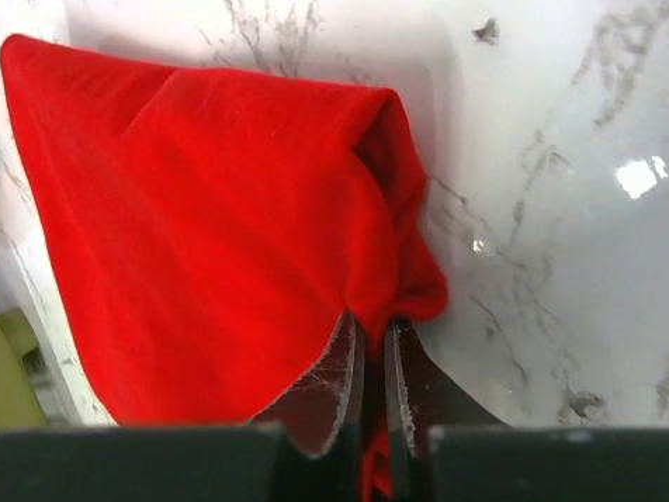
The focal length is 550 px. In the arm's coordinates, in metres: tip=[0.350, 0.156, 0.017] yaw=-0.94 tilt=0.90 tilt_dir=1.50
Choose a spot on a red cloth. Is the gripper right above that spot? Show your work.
Red cloth: at (224, 210)
Spot straight below the gripper: (394, 316)
Offset right in the image: about -0.051 m
Offset up in the image: about 0.025 m
Image right, in the arm's axes = (cos(yaw), sin(yaw)) = (cos(-0.94), sin(-0.94)) = (0.590, -0.808)
Image up, in the arm's axes = (-sin(yaw), cos(yaw)) = (0.808, 0.590)
Move = offset right * image right + offset up * image up = -0.051 * (0.590, -0.808) + 0.025 * (0.808, 0.590) = (-0.010, 0.056) m
Target = tip + move = (0.350, 0.156) + (-0.010, 0.056) = (0.340, 0.212) m
Length of the move = sqrt((-0.010)^2 + 0.056^2) = 0.057 m
Lined up (within 0.02 m)? 0.057 >= 0.02, so no
